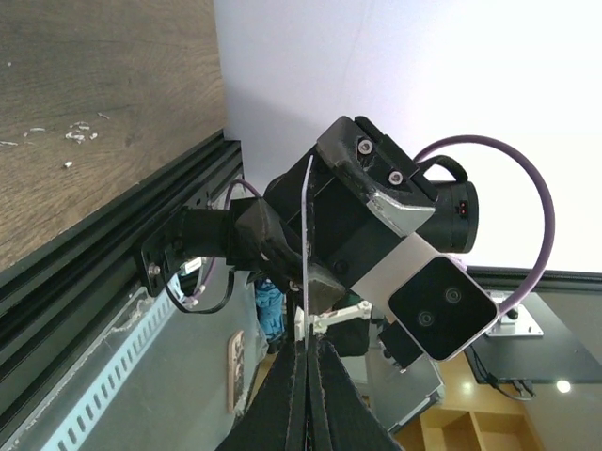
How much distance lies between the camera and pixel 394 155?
202 millimetres

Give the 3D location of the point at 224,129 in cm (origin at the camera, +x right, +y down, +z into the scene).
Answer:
(-15.9, -19.7, 72.9)

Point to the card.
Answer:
[307,244]

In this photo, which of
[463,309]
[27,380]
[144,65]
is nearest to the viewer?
[463,309]

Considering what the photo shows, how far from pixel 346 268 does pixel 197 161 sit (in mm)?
423

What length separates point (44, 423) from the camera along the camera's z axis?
0.896ft

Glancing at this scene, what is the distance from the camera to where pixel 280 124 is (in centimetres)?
71.2

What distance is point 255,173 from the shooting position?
2.515ft

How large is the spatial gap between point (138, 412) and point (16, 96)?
0.328 meters

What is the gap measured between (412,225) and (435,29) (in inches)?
22.50

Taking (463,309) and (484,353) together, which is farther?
(484,353)

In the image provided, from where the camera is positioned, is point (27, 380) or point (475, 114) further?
point (475, 114)

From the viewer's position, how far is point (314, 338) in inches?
3.58

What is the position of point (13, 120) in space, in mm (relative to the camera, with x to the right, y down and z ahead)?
(-195, -72, 243)

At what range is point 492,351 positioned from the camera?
28.83 inches

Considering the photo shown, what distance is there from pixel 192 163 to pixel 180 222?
12.1 cm

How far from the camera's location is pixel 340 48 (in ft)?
2.102

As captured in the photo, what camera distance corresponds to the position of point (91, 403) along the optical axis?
32.2cm
